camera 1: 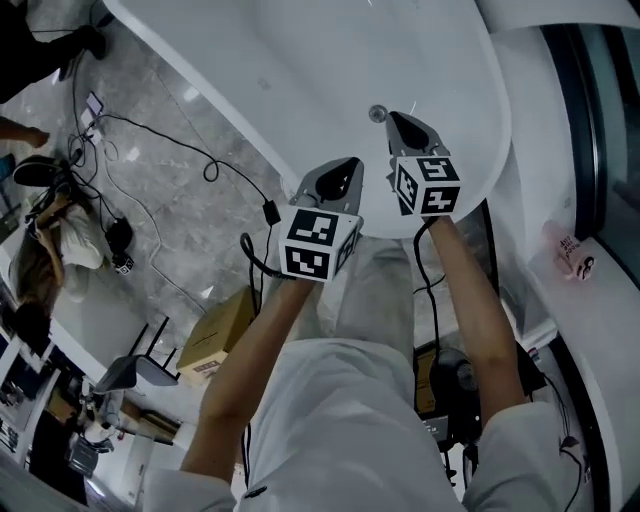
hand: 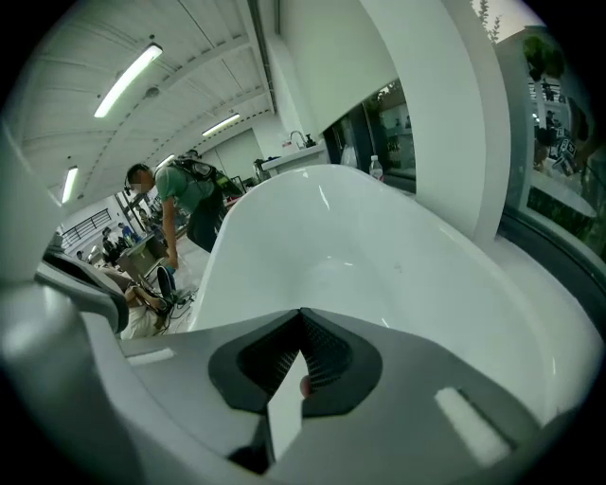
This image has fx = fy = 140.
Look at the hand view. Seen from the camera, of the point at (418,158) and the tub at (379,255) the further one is the tub at (379,255).
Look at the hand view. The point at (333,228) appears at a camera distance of 854 millimetres.
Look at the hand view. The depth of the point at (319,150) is 1001 millimetres.
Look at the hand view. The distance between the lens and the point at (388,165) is 1020 millimetres.
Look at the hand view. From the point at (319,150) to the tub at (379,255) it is 903 millimetres.
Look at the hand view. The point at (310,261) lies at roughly 923 millimetres from the camera.
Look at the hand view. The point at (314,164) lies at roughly 1083 millimetres from the camera.
